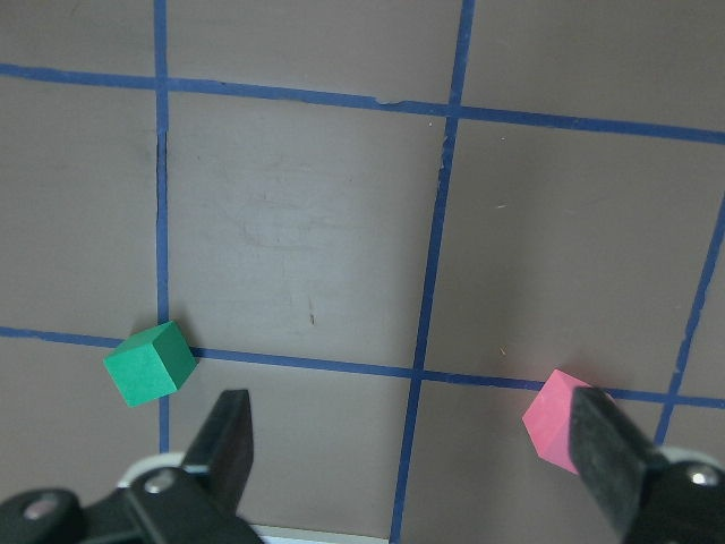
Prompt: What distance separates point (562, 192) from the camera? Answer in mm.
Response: 446 mm

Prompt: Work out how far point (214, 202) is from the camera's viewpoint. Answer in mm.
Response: 457 mm

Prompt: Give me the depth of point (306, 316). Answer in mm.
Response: 483 mm

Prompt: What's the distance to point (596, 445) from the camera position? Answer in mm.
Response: 126 mm

